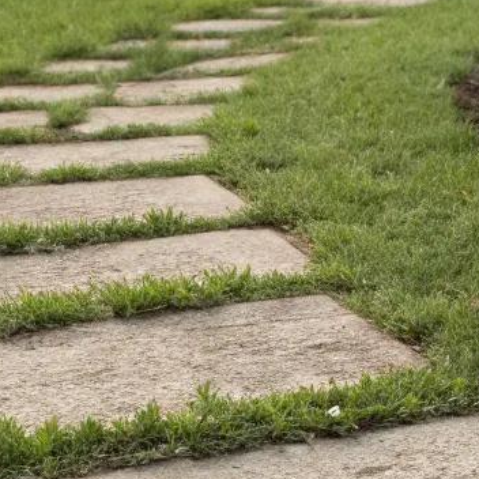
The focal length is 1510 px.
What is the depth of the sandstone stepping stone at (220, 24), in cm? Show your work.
Edge pixels: (172, 34), (284, 19)
True size ≈ 36.6 cm
Size in pixels = sqrt((284 - 172)^2 + (34 - 19)^2) = 113 px
Distance from the camera = focal length * true size / size in pixels = 1510 * 36.6 / 113 = 489.1 cm
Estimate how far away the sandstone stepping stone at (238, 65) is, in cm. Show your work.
Edge pixels: (175, 72), (285, 59)
True size ≈ 31.7 cm
Size in pixels = sqrt((285 - 175)^2 + (72 - 59)^2) = 111 px
Distance from the camera = focal length * true size / size in pixels = 1510 * 31.7 / 111 = 431.2 cm
